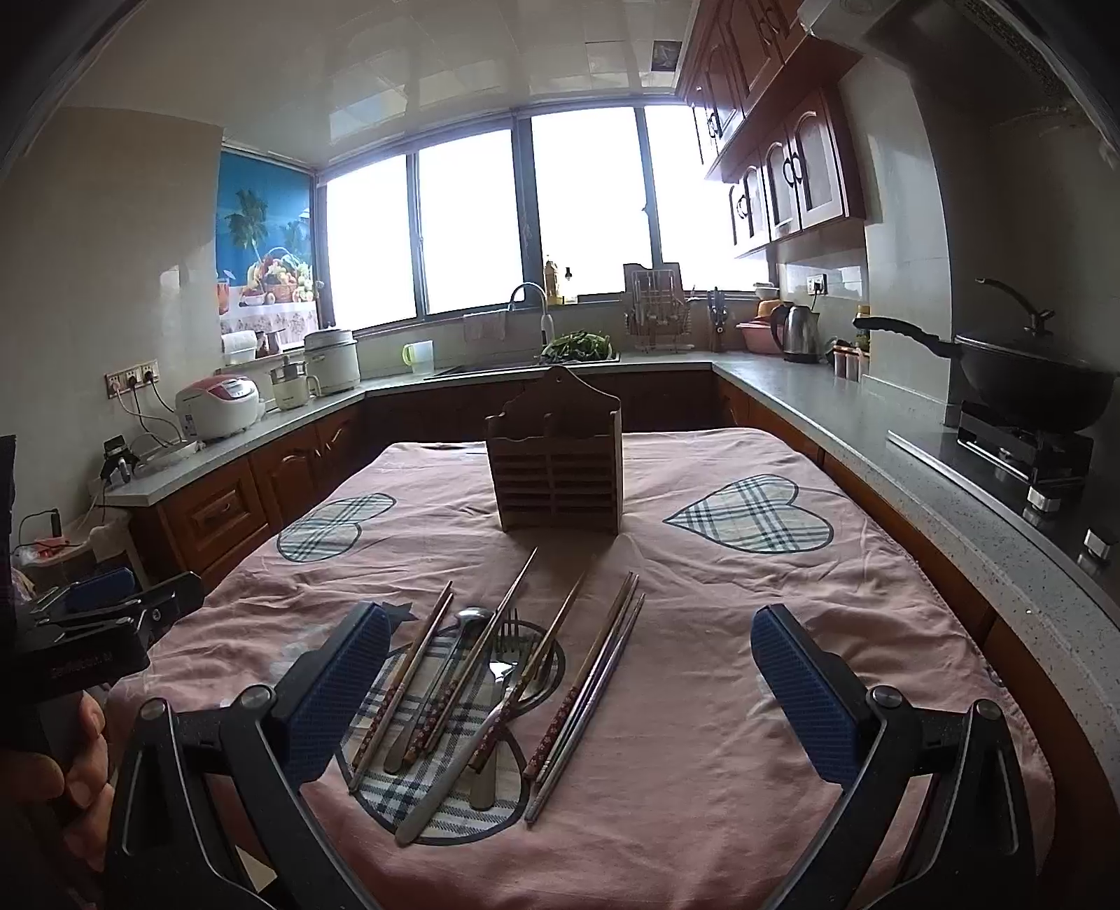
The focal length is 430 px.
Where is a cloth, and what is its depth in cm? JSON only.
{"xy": [701, 701], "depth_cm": 25.1}
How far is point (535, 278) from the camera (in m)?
2.123
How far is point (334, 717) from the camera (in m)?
0.072
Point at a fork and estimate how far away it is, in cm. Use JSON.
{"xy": [506, 648], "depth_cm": 32.1}
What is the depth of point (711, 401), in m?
1.511
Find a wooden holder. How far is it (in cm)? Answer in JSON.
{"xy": [557, 466], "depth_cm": 47.2}
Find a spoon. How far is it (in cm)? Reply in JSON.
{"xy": [471, 620], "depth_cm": 35.2}
